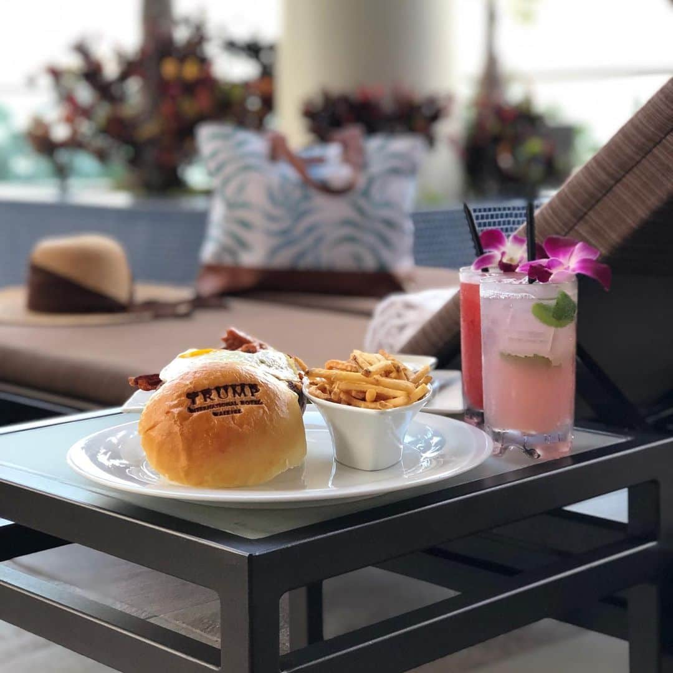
Planning a pinch grasp: is the hamburger narrower than the 0.26 m finger gap? Answer: yes
Planning a pinch grasp: is the tall drink glass at (529,362) narrower than the 0.2 m finger gap? Answer: yes
Figure out the length of the red drink at (471,343). Reply in plain English. Answer: About 0.13 m.
How far would I have to move to get from the tall drink glass at (529,362) to the hamburger at (225,417) in a straight line? Reply in plain English. Answer: Around 0.26 m, point to point.
